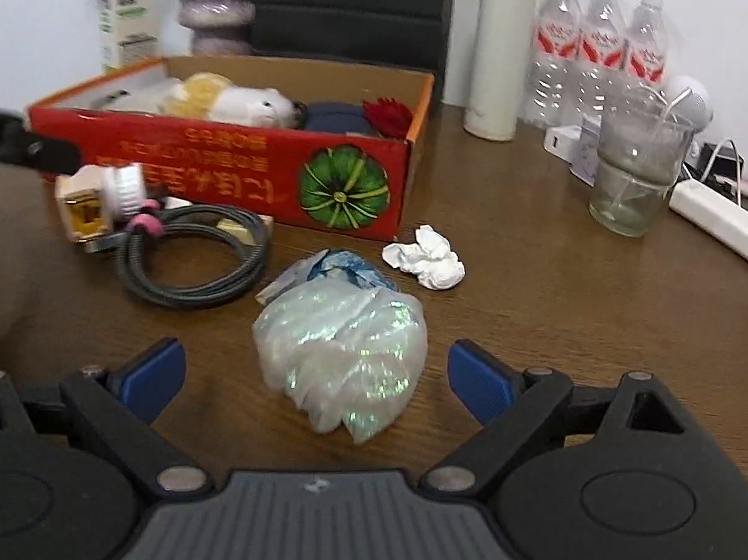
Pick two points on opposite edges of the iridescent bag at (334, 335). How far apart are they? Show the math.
Real size ≈ 6.6 cm
Edges: (285, 289), (408, 404)
Size in the image = √((408 − 285)² + (404 − 289)²) = 168 px
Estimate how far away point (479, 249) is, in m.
0.301
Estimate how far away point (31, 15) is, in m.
0.862
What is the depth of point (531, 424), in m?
0.070
